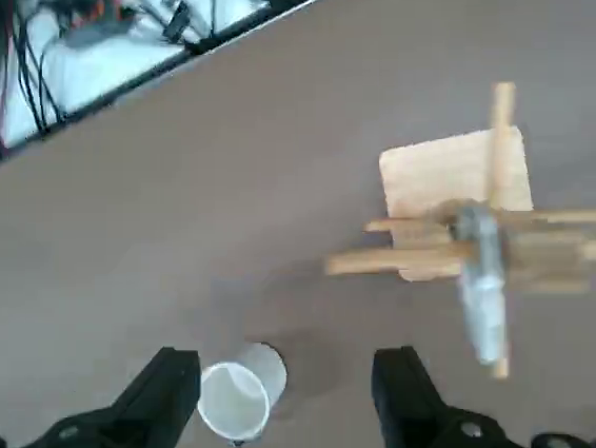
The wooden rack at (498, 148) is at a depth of 243 mm.
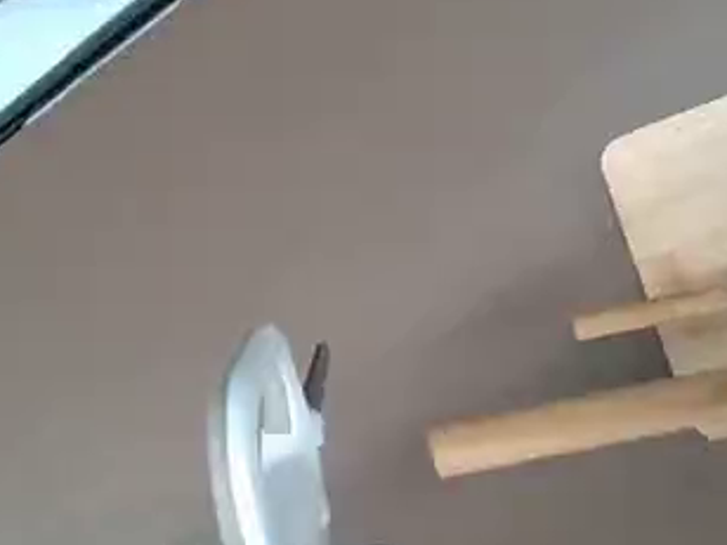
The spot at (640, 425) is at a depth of 170 mm.
